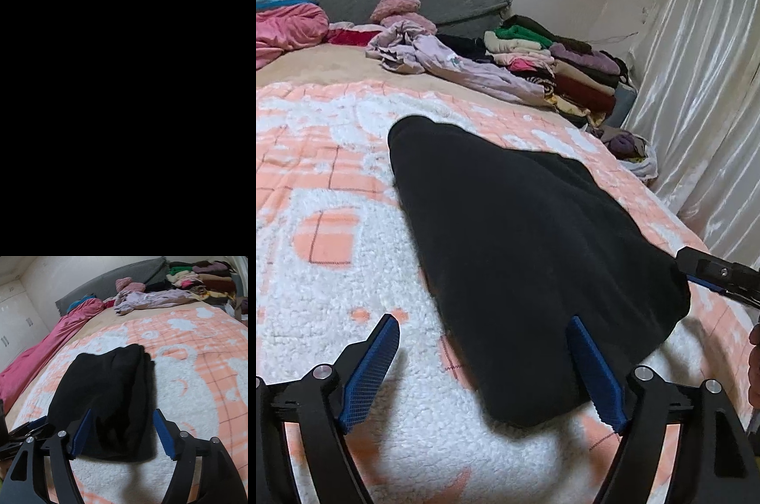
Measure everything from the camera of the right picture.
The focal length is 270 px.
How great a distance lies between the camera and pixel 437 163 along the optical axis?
176mm

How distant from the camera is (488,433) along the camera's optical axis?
0.109m

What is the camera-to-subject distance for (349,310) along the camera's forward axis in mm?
126

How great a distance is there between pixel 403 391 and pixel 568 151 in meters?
0.505

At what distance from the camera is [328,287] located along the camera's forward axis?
12.8cm

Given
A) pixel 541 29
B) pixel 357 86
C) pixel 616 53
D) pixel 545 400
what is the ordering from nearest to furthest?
pixel 545 400, pixel 357 86, pixel 541 29, pixel 616 53

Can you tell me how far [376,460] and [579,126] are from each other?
72.79 inches

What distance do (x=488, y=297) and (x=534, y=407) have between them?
0.057 m

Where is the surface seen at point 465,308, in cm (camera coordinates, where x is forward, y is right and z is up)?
(12.9, -2.1, -2.8)

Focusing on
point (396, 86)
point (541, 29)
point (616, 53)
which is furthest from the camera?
point (616, 53)

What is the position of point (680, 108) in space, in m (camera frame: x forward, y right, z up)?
(1.297, 1.160, 0.926)

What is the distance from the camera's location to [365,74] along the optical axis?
0.488 metres

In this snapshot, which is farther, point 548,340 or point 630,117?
point 630,117

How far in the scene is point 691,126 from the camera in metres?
1.192

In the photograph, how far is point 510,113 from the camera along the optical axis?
0.571 metres

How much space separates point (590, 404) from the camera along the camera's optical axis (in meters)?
0.139

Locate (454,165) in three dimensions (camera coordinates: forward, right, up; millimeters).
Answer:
(174, -36, 59)

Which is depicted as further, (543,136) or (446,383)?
(543,136)

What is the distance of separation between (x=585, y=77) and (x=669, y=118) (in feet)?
2.045

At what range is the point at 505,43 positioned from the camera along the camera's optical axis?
4.339 feet

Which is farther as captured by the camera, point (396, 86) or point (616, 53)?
point (616, 53)

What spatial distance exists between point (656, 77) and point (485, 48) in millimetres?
1210

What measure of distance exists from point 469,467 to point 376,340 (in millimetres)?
74
